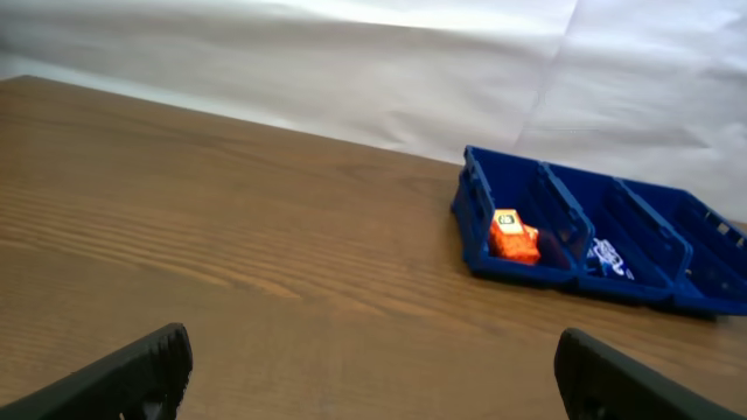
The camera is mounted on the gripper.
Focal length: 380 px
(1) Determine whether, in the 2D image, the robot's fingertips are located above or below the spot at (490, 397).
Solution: Above.
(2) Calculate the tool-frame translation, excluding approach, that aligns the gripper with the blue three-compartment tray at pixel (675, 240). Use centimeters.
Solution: Right by 28.8cm and down by 11.6cm.
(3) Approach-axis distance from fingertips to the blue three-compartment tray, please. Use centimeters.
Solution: Roughly 26.4cm.
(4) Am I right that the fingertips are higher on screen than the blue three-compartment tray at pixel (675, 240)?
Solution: No.
